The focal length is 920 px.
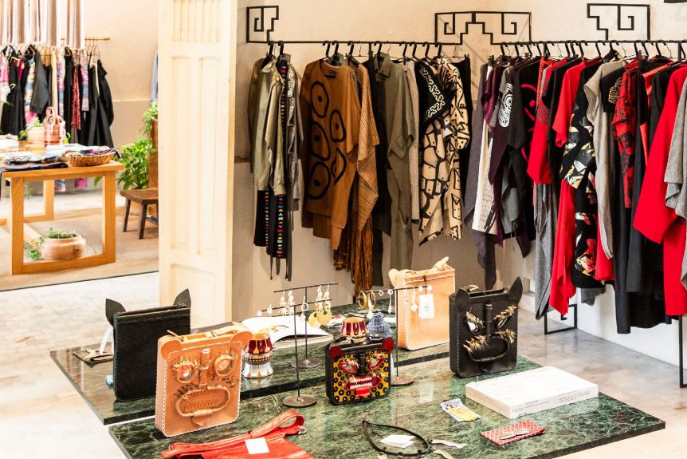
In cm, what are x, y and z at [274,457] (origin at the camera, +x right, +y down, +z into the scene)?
(-16, 54, 219)

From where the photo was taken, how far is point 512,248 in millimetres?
5678

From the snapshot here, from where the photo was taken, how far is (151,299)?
6147 mm

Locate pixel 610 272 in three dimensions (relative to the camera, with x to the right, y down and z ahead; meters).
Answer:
(1.24, 0.20, 4.22)

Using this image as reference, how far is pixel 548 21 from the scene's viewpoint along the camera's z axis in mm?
5155

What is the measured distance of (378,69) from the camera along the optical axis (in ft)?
16.2

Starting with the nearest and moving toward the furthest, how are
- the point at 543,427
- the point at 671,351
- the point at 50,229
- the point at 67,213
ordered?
the point at 543,427 → the point at 671,351 → the point at 50,229 → the point at 67,213

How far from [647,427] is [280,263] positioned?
3.00m

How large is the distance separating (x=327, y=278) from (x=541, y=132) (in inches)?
62.4

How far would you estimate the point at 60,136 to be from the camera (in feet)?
24.5

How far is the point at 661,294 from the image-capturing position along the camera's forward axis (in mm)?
4141

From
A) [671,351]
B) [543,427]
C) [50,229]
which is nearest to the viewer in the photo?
[543,427]

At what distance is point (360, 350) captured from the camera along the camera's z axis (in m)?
2.51

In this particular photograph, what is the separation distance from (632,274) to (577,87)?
2.97 feet

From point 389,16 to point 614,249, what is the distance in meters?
1.96

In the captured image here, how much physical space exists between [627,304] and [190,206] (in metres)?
2.31

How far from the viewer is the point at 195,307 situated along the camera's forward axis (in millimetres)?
5046

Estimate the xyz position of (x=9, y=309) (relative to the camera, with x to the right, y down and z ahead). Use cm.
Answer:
(-210, 50, 583)

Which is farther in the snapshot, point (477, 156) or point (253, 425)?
point (477, 156)

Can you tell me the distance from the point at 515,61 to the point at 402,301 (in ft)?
7.60

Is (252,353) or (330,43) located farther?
(330,43)

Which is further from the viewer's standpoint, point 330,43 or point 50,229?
point 50,229

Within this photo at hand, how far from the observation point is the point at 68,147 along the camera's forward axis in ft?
23.8
